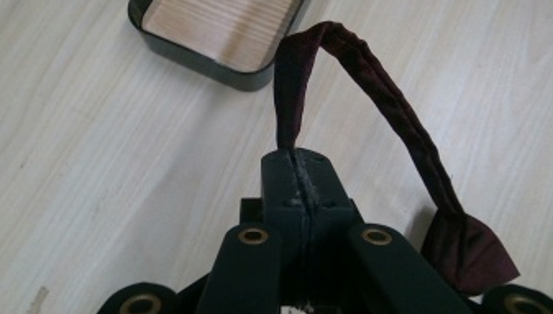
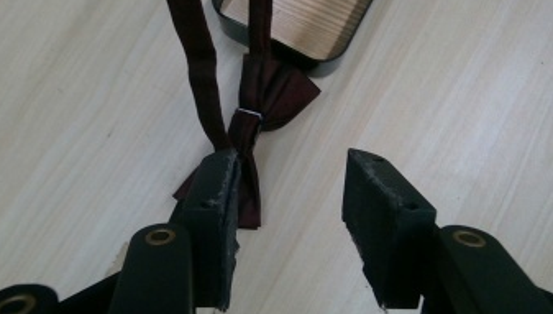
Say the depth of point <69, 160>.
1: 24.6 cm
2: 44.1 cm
1
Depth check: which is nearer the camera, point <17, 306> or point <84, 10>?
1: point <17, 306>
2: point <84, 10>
1
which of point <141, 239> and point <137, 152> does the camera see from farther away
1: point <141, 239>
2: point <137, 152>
2
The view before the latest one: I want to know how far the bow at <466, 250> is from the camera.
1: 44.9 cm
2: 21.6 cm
2
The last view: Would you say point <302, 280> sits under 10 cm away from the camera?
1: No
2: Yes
1
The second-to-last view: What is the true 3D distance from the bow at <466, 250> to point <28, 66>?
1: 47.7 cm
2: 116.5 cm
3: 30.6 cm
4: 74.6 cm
3
